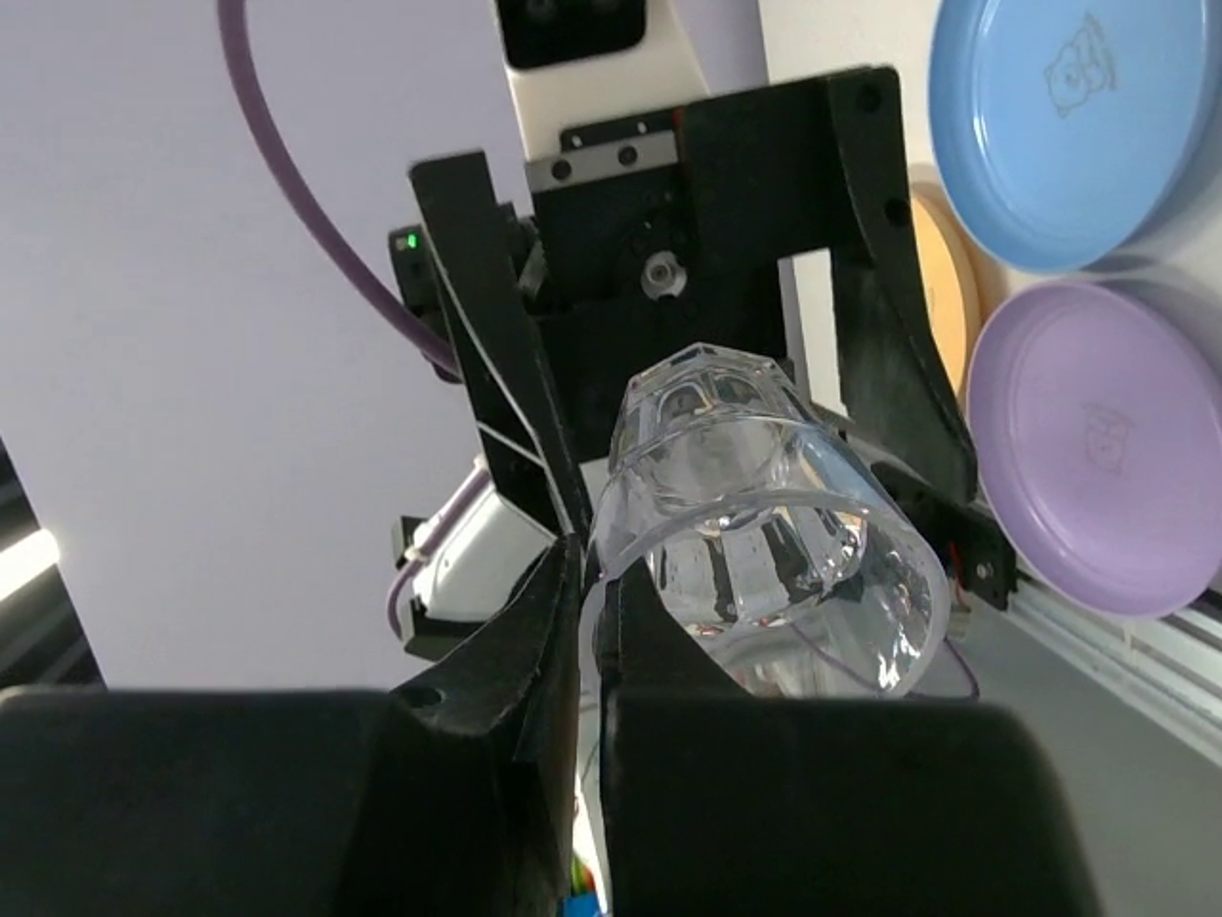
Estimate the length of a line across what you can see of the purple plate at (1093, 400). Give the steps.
Actual size ≈ 19.2 cm
Edge pixels: (1095, 285), (1095, 608)
Size in pixels = 608 − 285 = 323 px
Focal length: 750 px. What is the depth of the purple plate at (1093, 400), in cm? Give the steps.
Depth = focal length × actual size / size in pixels = 750 × 19.2 / 323 = 44.6 cm
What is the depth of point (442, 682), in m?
0.076
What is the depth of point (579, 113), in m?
0.214
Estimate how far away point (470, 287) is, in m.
0.194
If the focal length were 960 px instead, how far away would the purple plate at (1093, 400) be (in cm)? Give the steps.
Depth = focal length × actual size / size in pixels = 960 × 19.2 / 323 = 57.1 cm
